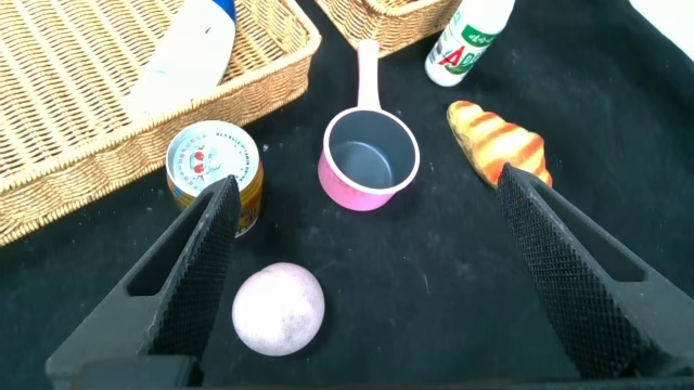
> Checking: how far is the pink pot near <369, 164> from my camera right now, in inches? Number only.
14.1
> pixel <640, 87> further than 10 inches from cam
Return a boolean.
true
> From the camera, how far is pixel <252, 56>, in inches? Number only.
14.8
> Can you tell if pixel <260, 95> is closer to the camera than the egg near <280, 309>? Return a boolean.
false
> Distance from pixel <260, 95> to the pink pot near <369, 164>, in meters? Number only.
0.125
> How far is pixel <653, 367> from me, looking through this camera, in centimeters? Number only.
6.4
